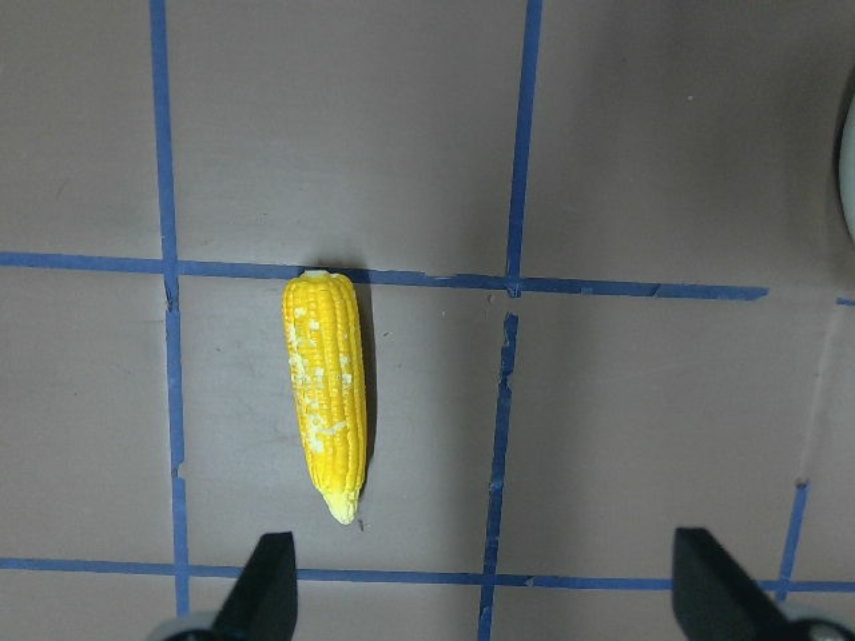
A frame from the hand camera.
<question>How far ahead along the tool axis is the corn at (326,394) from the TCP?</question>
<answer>Depth-wise, along the approach, the corn at (326,394) lies in front of the fingers by 24.6cm.</answer>
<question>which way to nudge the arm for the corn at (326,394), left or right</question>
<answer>Horizontally, the corn at (326,394) is offset from the gripper to the left.</answer>
